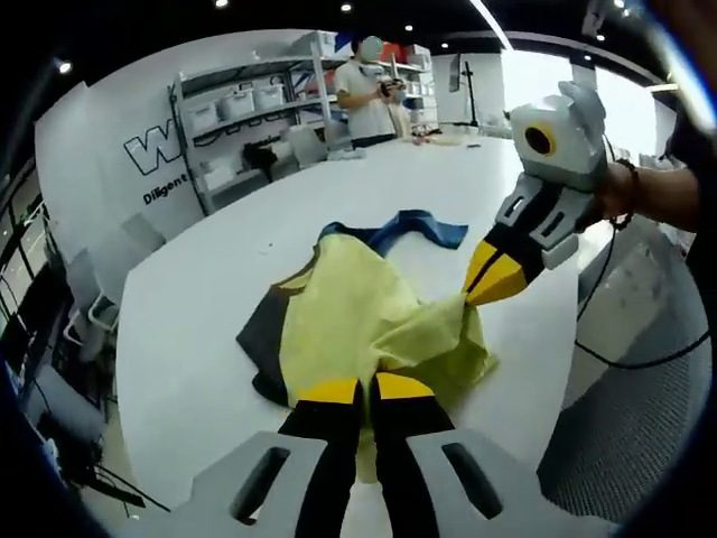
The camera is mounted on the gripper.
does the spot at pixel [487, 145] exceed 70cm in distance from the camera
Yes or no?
yes
